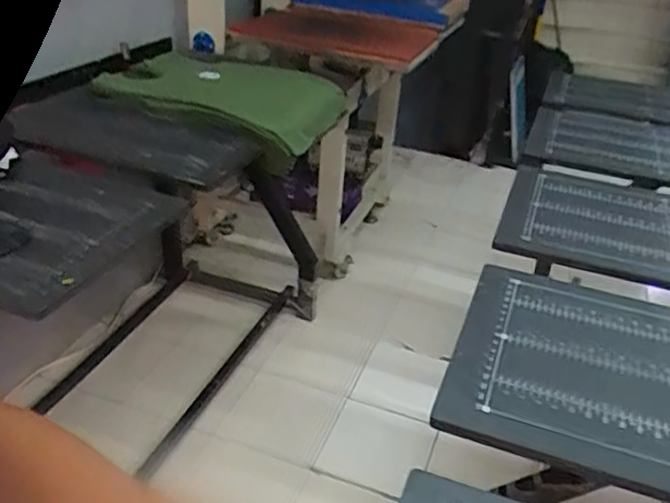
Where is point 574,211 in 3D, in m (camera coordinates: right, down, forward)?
(0.441, -0.073, 1.200)

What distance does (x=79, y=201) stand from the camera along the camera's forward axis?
113.4 cm

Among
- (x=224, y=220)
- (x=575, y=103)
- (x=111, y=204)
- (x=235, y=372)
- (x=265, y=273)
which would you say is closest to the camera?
(x=111, y=204)

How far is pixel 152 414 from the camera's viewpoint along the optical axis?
1.909 meters

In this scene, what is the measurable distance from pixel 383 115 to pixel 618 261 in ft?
4.854

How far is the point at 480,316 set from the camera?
3.099 feet

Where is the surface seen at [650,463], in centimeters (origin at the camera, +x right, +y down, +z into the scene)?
(35.9, 24.0, 74.2)

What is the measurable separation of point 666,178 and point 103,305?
163.4 cm

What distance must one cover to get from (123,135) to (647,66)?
6.771 ft

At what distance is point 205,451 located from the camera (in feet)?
5.973

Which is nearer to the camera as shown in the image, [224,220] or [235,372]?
[235,372]

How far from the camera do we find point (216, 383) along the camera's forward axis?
193.1 centimetres

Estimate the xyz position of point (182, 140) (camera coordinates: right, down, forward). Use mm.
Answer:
(-318, -230, 1360)

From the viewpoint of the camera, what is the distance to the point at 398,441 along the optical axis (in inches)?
68.71

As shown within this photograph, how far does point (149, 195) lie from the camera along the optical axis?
3.955ft

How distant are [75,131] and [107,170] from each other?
0.191 m

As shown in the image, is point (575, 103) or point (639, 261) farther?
point (575, 103)

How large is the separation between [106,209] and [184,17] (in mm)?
1023

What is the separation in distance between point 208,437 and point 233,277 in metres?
0.622

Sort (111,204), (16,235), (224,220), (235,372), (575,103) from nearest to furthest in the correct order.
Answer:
1. (16,235)
2. (111,204)
3. (575,103)
4. (235,372)
5. (224,220)

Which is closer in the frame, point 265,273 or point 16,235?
point 16,235

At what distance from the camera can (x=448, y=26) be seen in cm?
188.1

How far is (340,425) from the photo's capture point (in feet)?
5.991
